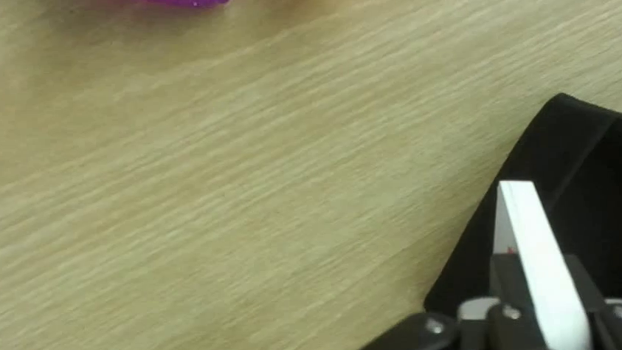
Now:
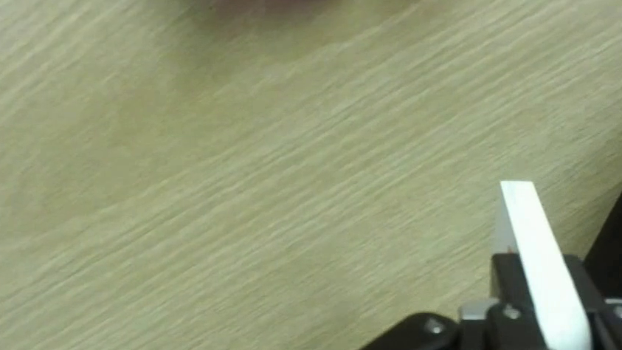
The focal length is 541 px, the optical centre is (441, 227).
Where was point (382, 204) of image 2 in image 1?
[249, 216]
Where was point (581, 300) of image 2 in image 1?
on the gripper
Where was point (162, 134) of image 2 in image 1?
[10, 136]
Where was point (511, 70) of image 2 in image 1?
[377, 99]
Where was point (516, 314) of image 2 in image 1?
on the gripper
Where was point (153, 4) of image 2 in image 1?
[6, 4]
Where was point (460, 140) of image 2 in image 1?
[327, 160]
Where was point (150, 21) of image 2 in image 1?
[2, 20]
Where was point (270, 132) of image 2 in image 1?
[133, 141]
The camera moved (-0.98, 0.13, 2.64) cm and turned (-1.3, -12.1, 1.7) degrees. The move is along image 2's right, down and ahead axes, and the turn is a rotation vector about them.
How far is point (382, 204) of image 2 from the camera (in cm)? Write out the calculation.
Match in image 1: (249, 216)
Lens distortion: small
With the camera's turn undone = (249, 216) rotated by (1.3, 12.1, -1.7) degrees = (370, 208)
Disparity in x = 370 - 382 = -12 px
Pixels from centre = 370 - 441 = -71 px
Depth = (focal length * move right - pixels from centre * move ahead) / disparity = (541 * (-0.98) - (-71) * 2.64) / (-12) = (-530.18 - (-187.44)) / (-12) = -342.74 / (-12) = 28.6 cm
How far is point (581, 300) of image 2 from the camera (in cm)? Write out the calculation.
Match in image 1: it moves with the camera, so can't triangulate
Estimated depth: about 13.8 cm
